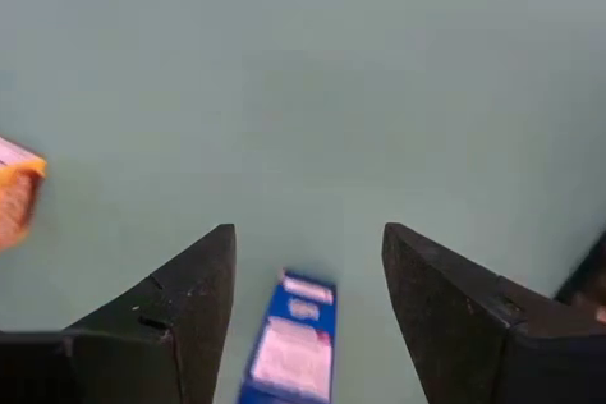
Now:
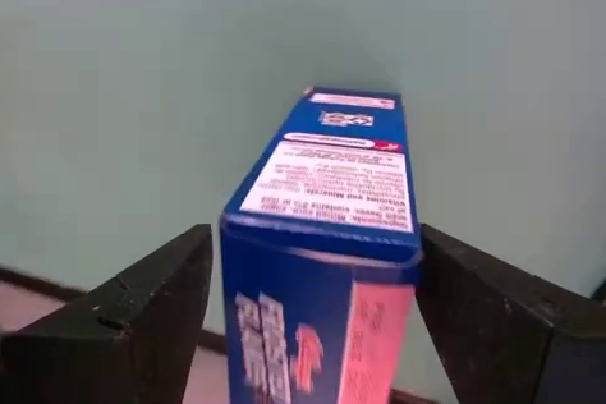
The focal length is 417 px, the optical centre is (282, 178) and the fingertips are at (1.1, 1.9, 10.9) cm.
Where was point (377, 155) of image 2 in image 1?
[317, 346]
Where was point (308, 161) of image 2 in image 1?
[283, 345]
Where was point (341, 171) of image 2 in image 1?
[299, 356]
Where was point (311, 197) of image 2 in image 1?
[284, 373]
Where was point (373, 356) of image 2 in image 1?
out of view
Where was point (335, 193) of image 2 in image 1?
[295, 371]
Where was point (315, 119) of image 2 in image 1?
[287, 307]
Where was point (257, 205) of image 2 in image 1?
[259, 374]
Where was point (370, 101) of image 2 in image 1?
[318, 291]
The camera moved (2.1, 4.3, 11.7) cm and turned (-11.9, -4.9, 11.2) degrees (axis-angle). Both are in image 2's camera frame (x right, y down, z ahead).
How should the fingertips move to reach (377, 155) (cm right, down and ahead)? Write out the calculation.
Same point in image 1: (317, 346)
Lens distortion: small
Without the rotation = (317, 346) rotated by (11.9, 4.9, -11.2) degrees = (373, 241)
Disparity in y = 241 - 155 = 86 px
Pixels from centre = 241 - 178 = 63 px
Depth = (focal length × move down - pixels from centre × move ahead) / disparity = (417 × 4.3 - 63 × 11.7) / 86 = (1793.1 - 737.1) / 86 = 1056 / 86 = 12.3 cm
Right of the camera = (x - centre x) × depth / focal length = (377 - 282) × 12.3 / 417 = 2.8 cm
Down from the camera = (y - centre y) × depth / focal length = (155 - 178) × 12.3 / 417 = -0.7 cm
From the fingertips = (right, down, depth) - fingertips = (2.8, -0.7, 12.3) - (1.1, 1.9, 10.9) = (1.7, -2.6, 1.4) cm
Would the fingertips close on that exact spot? no
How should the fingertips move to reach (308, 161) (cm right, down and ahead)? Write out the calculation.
Same point in image 1: (283, 345)
Lens distortion: small
Without the rotation = (283, 345) rotated by (11.9, 4.9, -11.2) degrees = (340, 246)
Disparity in y = 246 - 161 = 85 px
Pixels from centre = 246 - 178 = 68 px
Depth = (focal length × move down - pixels from centre × move ahead) / disparity = (417 × 4.3 - 68 × 11.7) / 85 = (1793.1 - 795.6) / 85 = 997.5 / 85 = 11.7 cm
Right of the camera = (x - centre x) × depth / focal length = (308 - 282) × 11.7 / 417 = 0.7 cm
Down from the camera = (y - centre y) × depth / focal length = (161 - 178) × 11.7 / 417 = -0.5 cm
From the fingertips = (right, down, depth) - fingertips = (0.7, -0.5, 11.7) - (1.1, 1.9, 10.9) = (-0.4, -2.4, 0.8) cm
Would the fingertips close on that exact spot? no
